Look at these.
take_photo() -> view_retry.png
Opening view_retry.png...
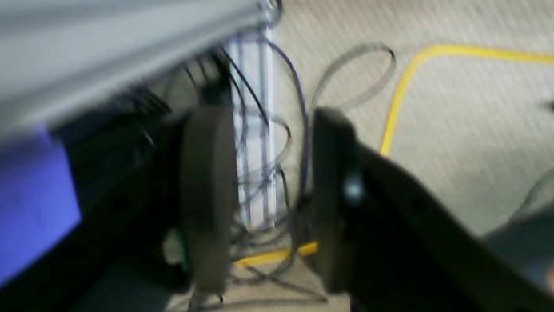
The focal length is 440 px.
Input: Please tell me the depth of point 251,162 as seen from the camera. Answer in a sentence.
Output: I'd estimate 722 mm.
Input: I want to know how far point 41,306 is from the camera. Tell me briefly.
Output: 60 mm from the camera.
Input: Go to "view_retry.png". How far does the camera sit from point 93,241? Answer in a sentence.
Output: It's about 75 mm away.
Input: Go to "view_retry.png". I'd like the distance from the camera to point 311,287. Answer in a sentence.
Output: It's 845 mm away.
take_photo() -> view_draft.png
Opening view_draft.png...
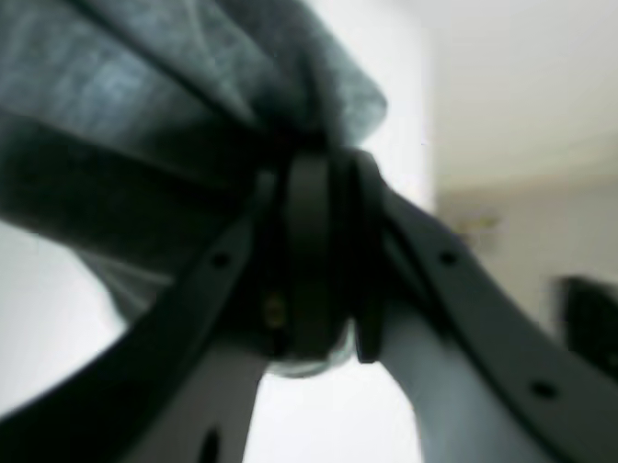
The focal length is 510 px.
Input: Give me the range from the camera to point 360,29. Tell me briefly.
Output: Around 593 mm.
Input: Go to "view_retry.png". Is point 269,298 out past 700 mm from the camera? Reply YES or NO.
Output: YES
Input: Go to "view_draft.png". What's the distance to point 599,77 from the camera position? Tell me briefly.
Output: Around 849 mm.
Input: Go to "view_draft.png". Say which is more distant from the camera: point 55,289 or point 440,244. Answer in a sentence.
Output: That's point 55,289.
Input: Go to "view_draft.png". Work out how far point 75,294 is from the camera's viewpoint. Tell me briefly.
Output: Close to 341 mm.
